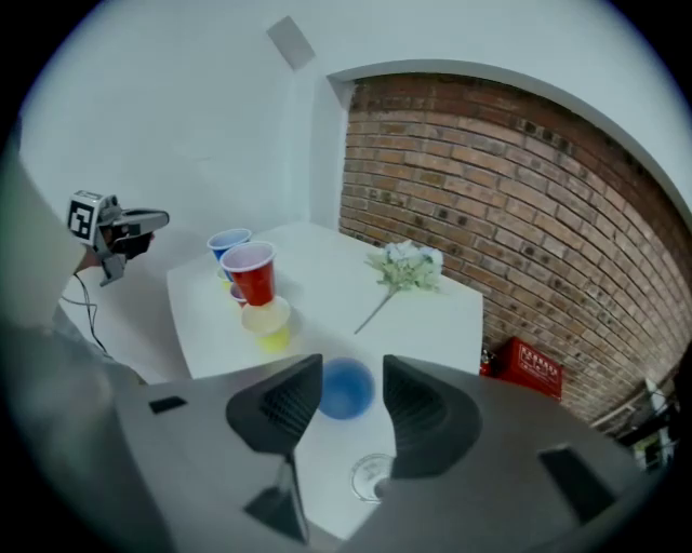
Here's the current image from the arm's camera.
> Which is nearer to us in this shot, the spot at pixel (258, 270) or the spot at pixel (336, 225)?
The spot at pixel (258, 270), it seems.
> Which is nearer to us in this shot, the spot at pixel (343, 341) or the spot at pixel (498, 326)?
The spot at pixel (343, 341), it seems.
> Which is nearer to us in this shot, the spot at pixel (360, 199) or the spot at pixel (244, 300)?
The spot at pixel (244, 300), it seems.
